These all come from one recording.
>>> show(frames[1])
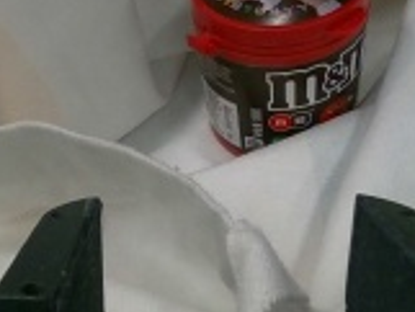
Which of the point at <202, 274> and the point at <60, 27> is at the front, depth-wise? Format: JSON {"value": "point at <202, 274>"}
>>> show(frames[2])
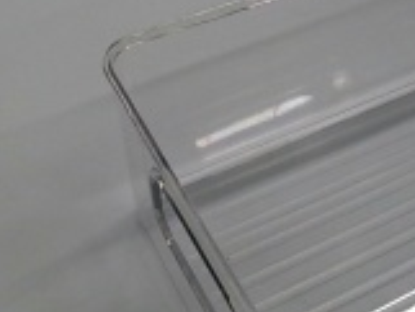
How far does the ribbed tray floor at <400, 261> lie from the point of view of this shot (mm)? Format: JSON {"value_mm": 204}
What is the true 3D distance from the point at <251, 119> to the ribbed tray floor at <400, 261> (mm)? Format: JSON {"value_mm": 85}
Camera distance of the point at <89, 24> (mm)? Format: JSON {"value_mm": 285}
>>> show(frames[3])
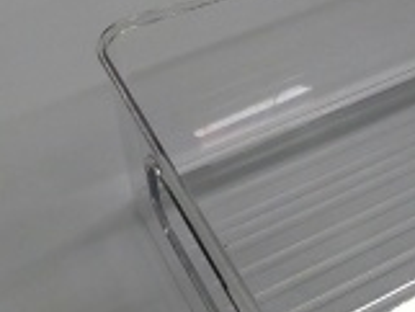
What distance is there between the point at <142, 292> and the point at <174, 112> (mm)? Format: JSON {"value_mm": 84}
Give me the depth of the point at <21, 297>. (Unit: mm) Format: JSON {"value_mm": 188}
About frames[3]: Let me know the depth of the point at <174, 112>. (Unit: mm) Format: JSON {"value_mm": 241}
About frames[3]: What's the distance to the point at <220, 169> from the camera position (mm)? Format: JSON {"value_mm": 223}
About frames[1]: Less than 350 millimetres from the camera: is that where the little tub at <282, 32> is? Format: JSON {"value": true}
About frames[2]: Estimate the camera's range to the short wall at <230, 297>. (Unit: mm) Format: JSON {"value_mm": 121}
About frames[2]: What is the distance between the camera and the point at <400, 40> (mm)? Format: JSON {"value_mm": 278}
